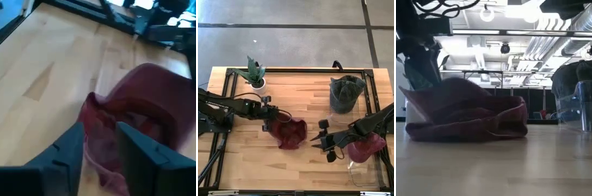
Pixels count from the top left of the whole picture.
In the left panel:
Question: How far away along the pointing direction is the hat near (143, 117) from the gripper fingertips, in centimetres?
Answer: Approximately 21.0 centimetres.

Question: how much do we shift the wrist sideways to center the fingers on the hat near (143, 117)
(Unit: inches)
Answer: Right: 4.0 inches.

